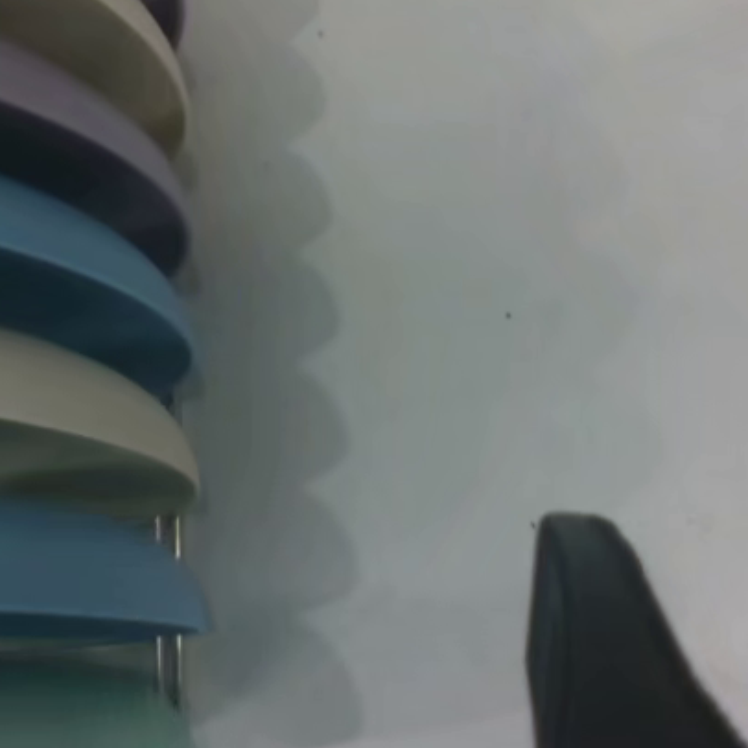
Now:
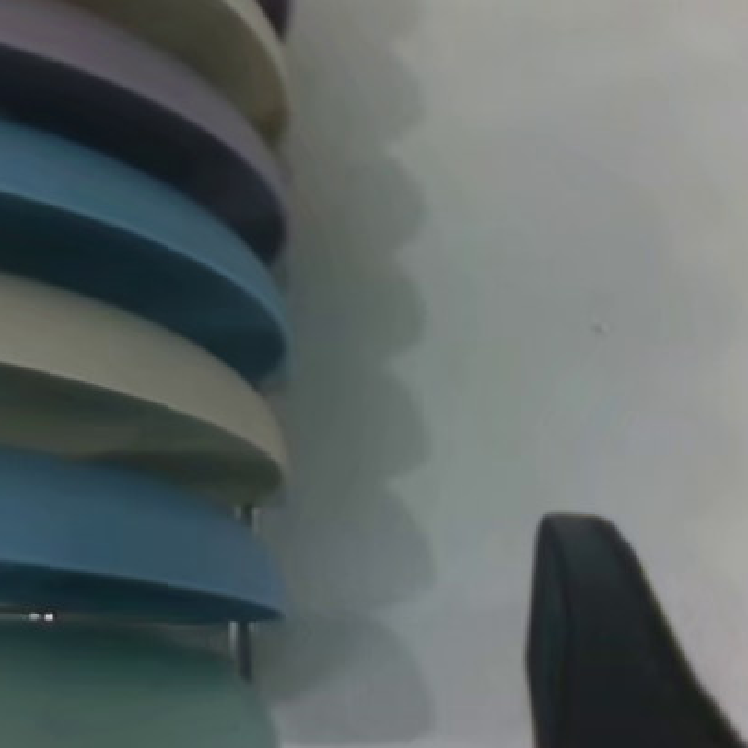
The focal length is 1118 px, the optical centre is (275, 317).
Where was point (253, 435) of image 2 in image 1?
[161, 453]
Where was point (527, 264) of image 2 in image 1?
[436, 258]
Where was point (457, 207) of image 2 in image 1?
[365, 203]
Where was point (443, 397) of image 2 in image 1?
[359, 396]
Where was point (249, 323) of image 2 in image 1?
[154, 336]
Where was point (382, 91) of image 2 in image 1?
[285, 87]
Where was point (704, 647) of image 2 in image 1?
hidden
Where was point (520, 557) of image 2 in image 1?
[441, 553]
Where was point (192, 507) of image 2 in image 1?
[99, 533]
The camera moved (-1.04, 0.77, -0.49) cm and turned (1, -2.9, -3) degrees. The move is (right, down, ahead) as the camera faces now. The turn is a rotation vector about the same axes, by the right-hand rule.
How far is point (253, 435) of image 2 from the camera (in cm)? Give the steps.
Match in image 1: (161, 453)
Lens distortion: small
With the camera's turn undone = (161, 453) rotated by (-1, 2.9, 3) degrees = (210, 468)
Shift in x = 210 - 253 = -43 px
Pixels from centre = 210 - 275 = -65 px
Depth = (focal length * move right - pixels from centre * move ahead) / shift = (1118 * (-1.04) - (-65) * (-0.49)) / (-43) = (-1162.72 - 31.85) / (-43) = -1194.57 / (-43) = 27.8 cm
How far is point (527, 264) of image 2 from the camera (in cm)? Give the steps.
Match in image 1: (436, 258)
Lens distortion: small
With the camera's turn undone = (436, 258) rotated by (-1, 2.9, 3) degrees = (496, 287)
Shift in x = 496 - 527 = -31 px
Pixels from centre = 496 - 275 = 221 px
Depth = (focal length * move right - pixels from centre * move ahead) / shift = (1118 * (-1.04) - 221 * (-0.49)) / (-31) = (-1162.72 - (-108.29)) / (-31) = -1054.43 / (-31) = 34.0 cm
